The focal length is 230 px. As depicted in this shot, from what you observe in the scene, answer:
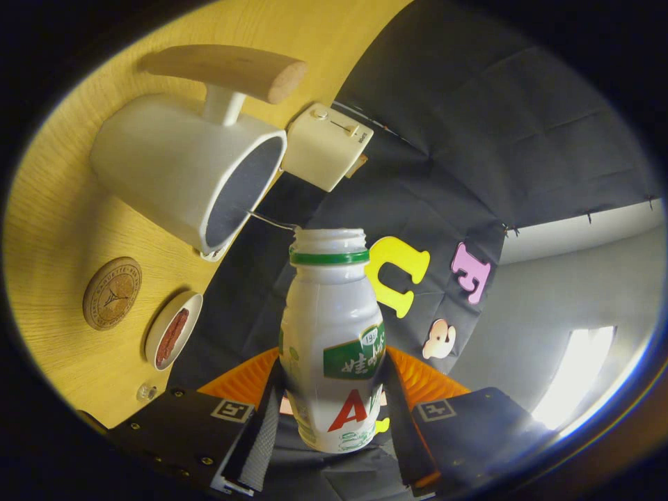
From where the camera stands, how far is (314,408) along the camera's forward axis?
0.304ft

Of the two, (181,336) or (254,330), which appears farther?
(254,330)

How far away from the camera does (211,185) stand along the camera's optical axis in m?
0.07

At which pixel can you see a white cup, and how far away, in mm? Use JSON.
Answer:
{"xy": [186, 174], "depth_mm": 62}

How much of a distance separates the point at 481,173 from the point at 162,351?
1.41m

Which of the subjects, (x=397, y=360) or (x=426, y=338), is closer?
(x=397, y=360)

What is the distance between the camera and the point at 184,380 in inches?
21.97

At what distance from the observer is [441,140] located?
0.89 metres

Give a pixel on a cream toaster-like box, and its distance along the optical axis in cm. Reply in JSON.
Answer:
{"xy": [326, 146], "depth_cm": 42.8}

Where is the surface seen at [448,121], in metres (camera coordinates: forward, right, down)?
(0.757, 0.498, -0.660)

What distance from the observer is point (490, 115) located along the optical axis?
0.60 m

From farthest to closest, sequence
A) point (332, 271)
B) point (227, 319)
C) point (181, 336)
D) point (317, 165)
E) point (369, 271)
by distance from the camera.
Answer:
point (369, 271) > point (227, 319) > point (317, 165) > point (181, 336) > point (332, 271)

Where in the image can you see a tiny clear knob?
[146, 392]

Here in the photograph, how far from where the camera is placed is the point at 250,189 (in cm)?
12.9

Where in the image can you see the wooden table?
(60, 229)

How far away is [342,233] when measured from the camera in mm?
101

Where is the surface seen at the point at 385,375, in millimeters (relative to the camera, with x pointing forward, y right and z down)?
(107, 29, 79)

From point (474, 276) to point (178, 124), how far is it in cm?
126.4

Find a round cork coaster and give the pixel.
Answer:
(111,293)

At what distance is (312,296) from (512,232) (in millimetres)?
1805

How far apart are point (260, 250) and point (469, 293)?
1.00m

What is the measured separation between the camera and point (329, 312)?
9.6cm

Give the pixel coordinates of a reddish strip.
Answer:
[172, 329]
